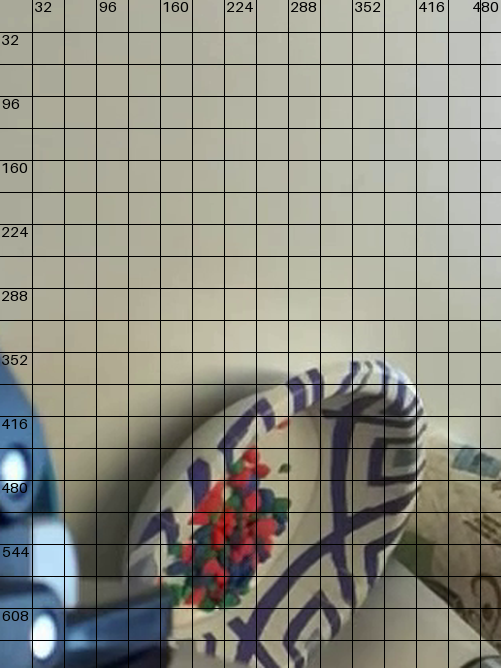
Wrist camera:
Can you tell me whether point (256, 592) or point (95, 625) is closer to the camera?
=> Point (95, 625)
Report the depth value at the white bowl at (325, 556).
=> 46.1 cm
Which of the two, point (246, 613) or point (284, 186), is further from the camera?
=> Point (246, 613)
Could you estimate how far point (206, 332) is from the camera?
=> 37.5 cm
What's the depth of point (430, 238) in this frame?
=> 44.2 cm
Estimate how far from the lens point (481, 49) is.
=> 41.1 cm
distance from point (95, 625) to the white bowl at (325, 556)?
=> 32.6 cm
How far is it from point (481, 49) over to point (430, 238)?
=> 7.0 cm
